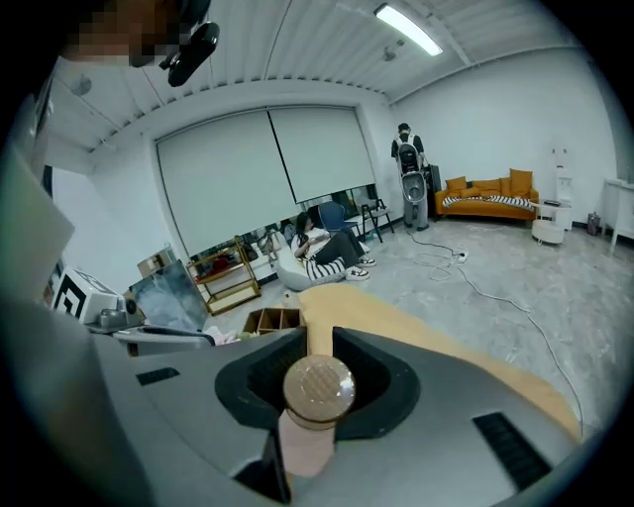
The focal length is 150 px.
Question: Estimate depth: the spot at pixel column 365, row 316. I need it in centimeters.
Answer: 45.5

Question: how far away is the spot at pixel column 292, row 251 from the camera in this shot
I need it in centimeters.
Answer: 187.4

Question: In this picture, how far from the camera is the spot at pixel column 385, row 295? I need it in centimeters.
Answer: 114.6

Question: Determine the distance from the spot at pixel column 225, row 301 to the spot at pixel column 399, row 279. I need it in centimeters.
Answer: 201.8

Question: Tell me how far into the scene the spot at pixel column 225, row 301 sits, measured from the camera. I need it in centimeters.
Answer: 167.9

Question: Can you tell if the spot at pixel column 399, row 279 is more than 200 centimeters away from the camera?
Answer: nope

